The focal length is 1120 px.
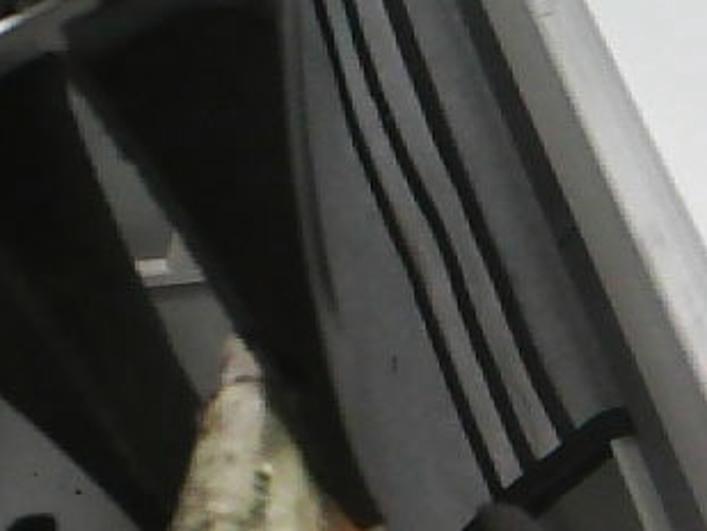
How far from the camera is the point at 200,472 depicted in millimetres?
122

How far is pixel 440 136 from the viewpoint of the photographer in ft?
1.881

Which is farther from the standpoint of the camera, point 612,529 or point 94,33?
point 612,529

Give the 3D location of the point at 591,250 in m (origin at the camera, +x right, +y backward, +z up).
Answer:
(0.092, -0.445, 0.006)

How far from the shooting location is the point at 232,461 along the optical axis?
12.0 cm

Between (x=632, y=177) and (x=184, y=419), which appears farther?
(x=632, y=177)

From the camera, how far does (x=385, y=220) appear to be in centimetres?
64.2

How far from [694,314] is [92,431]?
0.271 meters

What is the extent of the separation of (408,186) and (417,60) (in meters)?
0.067

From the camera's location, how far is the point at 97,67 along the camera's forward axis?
0.341ft

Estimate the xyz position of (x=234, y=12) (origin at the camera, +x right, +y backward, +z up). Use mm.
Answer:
(-11, -103, 23)

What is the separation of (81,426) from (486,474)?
45.5 cm

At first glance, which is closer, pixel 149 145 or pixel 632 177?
pixel 149 145

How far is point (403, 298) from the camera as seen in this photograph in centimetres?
62.9

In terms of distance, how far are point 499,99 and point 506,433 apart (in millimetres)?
157

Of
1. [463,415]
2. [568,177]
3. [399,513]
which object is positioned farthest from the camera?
[399,513]

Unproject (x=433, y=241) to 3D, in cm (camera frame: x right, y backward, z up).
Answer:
(4.1, -58.6, 1.2)

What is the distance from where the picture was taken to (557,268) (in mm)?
497

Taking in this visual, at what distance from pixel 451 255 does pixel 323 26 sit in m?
0.203

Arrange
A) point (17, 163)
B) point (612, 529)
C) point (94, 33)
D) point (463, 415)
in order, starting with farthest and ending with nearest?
point (463, 415) → point (612, 529) → point (17, 163) → point (94, 33)

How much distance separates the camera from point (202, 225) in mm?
113

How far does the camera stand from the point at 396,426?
25.91 inches
